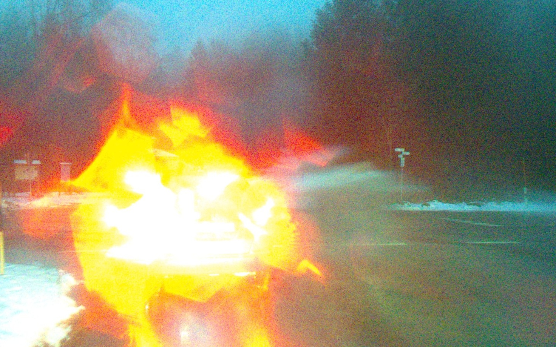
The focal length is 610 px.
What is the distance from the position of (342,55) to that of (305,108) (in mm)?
5582

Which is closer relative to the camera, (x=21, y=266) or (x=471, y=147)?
(x=21, y=266)

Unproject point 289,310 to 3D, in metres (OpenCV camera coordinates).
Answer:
(0.14, 1.53, 7.09)

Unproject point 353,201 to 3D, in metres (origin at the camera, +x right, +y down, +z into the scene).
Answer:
(4.04, 1.43, 32.57)

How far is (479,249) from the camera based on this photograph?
505 inches

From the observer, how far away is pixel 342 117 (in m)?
44.2

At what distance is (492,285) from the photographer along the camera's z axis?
8.64 m

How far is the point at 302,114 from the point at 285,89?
96.2 inches

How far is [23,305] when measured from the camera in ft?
21.1

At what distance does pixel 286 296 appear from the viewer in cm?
775

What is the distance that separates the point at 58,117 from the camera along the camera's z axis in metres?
41.3

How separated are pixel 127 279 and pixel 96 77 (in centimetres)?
3540

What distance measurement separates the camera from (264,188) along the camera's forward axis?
7.76 metres

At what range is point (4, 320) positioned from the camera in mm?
5668

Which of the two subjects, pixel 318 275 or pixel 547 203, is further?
pixel 547 203

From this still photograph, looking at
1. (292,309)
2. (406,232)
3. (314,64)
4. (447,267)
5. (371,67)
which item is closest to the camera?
(292,309)

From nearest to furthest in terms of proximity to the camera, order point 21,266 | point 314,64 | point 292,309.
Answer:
point 292,309
point 21,266
point 314,64

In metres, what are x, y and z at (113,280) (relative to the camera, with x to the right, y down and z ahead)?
(-2.42, 1.50, 8.99)

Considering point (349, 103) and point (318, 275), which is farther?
point (349, 103)

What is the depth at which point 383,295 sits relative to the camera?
800cm

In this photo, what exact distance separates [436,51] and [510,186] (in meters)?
13.6

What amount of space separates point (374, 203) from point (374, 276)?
76.4 feet

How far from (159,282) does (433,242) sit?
26.0 ft
